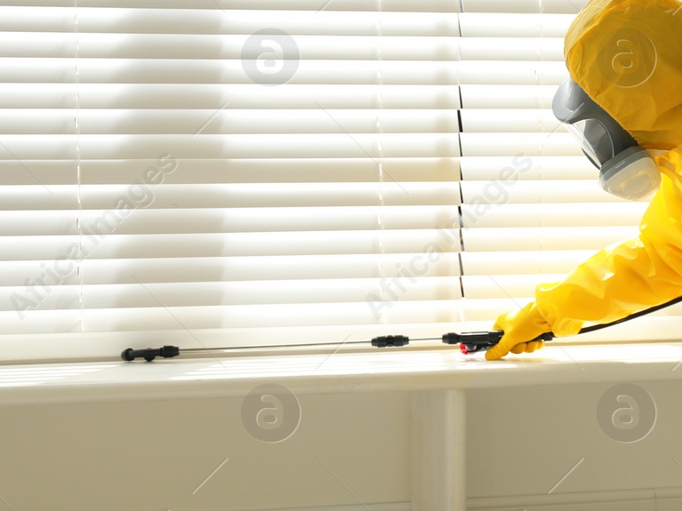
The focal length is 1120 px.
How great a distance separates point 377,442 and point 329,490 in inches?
6.0

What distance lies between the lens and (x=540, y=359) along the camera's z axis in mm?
2332

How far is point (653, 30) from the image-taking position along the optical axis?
6.31ft

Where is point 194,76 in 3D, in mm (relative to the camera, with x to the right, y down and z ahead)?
(-317, -390, 2468)

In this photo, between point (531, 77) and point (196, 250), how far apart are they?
33.5 inches

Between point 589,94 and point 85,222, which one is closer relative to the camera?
point 589,94

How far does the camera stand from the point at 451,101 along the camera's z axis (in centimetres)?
253

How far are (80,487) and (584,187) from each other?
1304mm

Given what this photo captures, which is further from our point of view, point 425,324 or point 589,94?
point 425,324

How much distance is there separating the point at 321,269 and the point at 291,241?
0.09 meters

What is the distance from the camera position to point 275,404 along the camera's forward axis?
2.54m

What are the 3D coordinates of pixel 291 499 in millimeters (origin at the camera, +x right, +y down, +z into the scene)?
(-109, 548, 2536)

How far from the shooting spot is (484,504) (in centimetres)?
256

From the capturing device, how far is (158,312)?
2.49 meters

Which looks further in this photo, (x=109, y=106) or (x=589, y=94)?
(x=109, y=106)

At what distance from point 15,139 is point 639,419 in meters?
1.55

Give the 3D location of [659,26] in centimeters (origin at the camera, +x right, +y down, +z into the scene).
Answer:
(56, -41, 193)

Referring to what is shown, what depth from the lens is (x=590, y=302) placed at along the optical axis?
90.3 inches

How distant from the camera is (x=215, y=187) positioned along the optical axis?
2493 mm

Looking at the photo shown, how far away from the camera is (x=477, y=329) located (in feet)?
8.37

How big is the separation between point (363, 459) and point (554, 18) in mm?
1104
